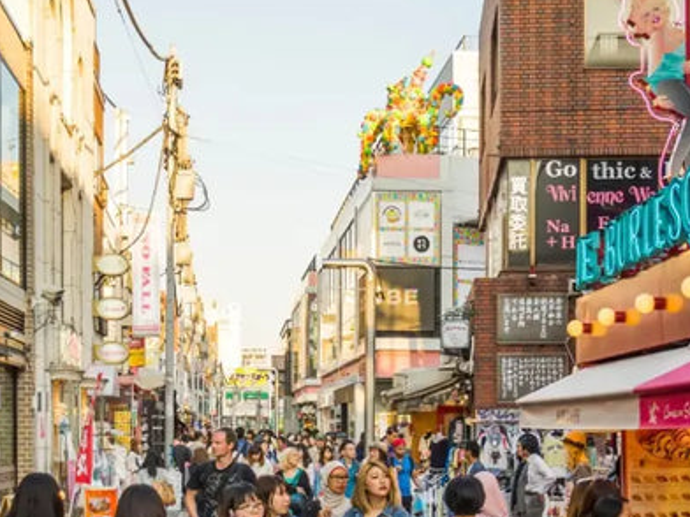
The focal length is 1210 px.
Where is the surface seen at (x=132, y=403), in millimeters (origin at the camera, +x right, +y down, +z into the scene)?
(-8023, 5487, 45132)

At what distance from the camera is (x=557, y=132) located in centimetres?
2417

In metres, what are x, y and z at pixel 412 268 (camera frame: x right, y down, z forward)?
(2.37, 0.37, 43.12)

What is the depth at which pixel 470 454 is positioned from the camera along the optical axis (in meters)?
17.7

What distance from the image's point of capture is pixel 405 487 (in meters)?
18.5

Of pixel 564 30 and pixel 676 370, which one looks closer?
pixel 676 370

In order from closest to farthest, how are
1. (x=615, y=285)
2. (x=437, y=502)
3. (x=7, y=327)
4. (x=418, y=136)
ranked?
(x=615, y=285)
(x=437, y=502)
(x=7, y=327)
(x=418, y=136)

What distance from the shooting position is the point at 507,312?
24044 mm

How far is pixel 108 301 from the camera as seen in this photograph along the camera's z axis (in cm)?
2554

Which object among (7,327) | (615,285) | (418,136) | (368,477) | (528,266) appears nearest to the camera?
(368,477)

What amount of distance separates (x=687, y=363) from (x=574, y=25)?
629 inches

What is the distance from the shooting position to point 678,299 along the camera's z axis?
10.9 meters

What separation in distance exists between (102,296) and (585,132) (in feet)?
34.7

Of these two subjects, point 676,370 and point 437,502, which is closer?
point 676,370

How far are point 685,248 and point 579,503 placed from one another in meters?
3.81

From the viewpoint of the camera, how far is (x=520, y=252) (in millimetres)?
24181

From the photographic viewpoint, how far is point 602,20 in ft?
80.1

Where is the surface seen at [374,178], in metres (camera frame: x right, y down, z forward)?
(1.00, -2.81, 43.54)

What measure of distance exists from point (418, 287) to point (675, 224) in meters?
32.3

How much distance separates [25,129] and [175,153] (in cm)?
446

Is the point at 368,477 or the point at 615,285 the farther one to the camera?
the point at 615,285

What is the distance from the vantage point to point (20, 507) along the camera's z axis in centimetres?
587

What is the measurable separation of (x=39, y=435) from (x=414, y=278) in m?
23.6
